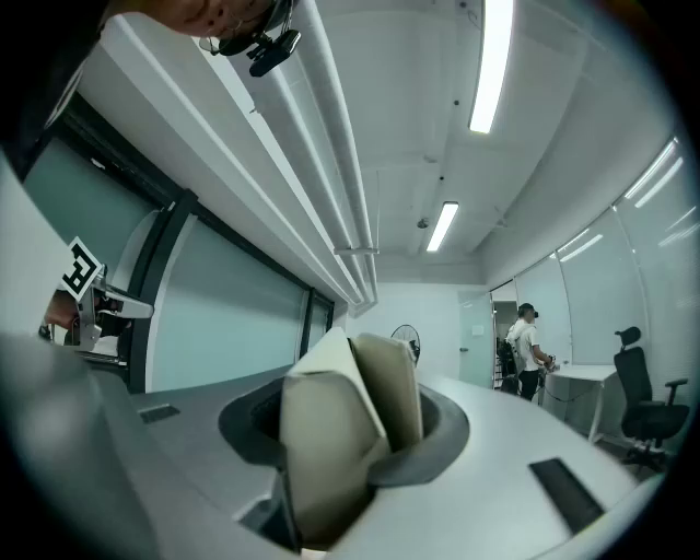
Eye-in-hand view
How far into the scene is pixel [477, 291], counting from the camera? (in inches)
132.2 inches.
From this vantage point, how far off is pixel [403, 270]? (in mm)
3917 millimeters.
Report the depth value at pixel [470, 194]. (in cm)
209.6 centimeters.
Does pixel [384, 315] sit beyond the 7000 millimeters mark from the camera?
No.
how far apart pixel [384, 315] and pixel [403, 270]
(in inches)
46.9 inches.
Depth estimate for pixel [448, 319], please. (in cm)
330.8 centimeters.
